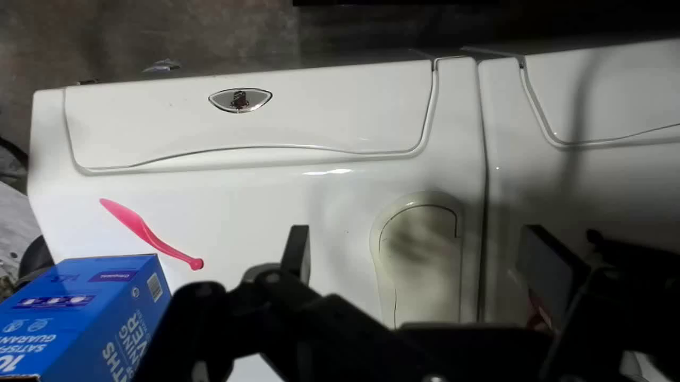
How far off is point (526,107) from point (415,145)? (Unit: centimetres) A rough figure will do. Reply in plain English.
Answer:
Between point (415,145) and point (526,107), the distance is 15 centimetres.
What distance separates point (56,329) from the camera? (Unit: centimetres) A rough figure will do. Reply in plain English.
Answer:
The distance from the camera to point (56,329) is 47 centimetres.
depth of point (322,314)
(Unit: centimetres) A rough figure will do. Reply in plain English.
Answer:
In camera coordinates, point (322,314) has a depth of 9 centimetres.
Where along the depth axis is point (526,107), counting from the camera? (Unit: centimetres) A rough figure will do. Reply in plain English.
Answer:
The camera sees point (526,107) at a depth of 50 centimetres.
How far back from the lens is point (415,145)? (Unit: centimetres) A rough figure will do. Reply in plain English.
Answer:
Along the camera's viewing axis, point (415,145) is 52 centimetres out.
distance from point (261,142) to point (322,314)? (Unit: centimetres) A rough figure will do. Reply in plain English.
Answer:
distance from point (261,142) to point (322,314) is roughly 47 centimetres
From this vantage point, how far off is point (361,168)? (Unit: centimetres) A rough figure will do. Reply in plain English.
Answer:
The camera's distance to point (361,168) comes out to 53 centimetres.
